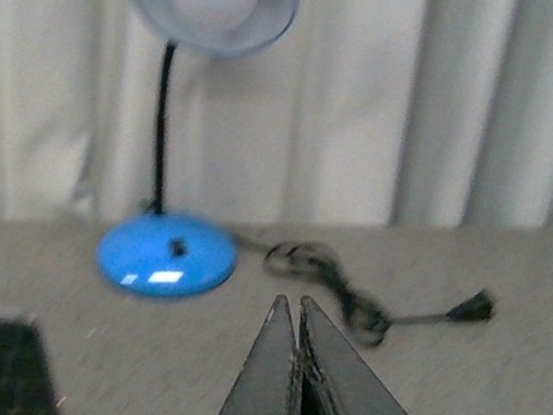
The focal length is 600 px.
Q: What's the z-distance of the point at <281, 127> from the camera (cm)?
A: 65.8
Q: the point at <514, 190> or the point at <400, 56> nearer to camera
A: point at <400, 56>
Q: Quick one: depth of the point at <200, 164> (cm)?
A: 65.3
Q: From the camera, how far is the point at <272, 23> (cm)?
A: 42.3
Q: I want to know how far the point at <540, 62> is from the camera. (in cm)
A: 67.1
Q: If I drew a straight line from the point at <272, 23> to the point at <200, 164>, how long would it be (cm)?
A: 25.8
